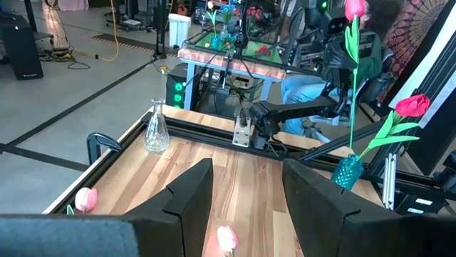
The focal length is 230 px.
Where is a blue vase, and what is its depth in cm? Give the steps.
Pixel: (349, 170)
Edges: (339, 164), (358, 177)
Span in the image = √((358 - 339)² + (177 - 164)²) = 23 px
Real span ≈ 5.3 cm
Depth = focal length × real span / span in the image = 230 × 5.3 / 23 = 53.0 cm
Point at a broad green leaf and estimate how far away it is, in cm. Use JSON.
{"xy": [377, 142], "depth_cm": 48.0}
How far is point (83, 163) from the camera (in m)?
1.711
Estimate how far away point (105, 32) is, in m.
4.847
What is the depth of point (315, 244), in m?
0.075
